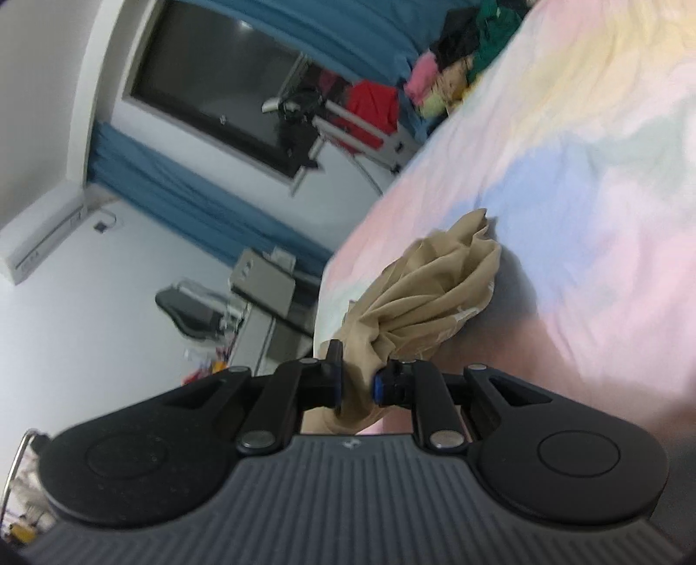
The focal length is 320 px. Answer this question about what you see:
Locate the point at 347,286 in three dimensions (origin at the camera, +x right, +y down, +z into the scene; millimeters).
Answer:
(-13, 34, 734)

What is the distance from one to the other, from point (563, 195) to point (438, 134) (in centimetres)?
45.5

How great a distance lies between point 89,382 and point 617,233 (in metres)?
1.857

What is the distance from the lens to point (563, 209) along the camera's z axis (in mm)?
286

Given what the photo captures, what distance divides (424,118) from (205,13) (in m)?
1.471

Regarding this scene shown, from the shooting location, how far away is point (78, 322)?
4.062 ft

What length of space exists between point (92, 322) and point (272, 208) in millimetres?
1324

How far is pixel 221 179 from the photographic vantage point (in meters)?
1.920

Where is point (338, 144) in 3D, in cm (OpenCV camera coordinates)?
(-6.4, -53.7, 130.0)

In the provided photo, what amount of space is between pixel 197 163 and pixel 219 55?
2.350ft

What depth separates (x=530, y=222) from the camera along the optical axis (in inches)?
12.78

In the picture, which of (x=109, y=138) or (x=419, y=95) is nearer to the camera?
(x=419, y=95)

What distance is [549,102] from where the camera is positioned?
36.2 centimetres

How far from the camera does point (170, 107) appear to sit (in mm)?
1699

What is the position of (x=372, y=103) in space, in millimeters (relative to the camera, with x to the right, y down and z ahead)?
(81, -722, 1260)

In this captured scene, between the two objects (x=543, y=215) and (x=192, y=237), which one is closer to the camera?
(x=543, y=215)

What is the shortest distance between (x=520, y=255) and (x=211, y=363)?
4.734 feet

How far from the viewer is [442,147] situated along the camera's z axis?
24.85 inches

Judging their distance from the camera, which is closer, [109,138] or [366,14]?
[366,14]

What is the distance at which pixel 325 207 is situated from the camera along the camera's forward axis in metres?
1.988

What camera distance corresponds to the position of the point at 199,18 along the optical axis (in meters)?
1.330

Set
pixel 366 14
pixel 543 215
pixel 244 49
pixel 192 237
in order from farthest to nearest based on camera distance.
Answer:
pixel 192 237
pixel 244 49
pixel 366 14
pixel 543 215

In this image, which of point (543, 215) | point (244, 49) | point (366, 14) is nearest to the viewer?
point (543, 215)
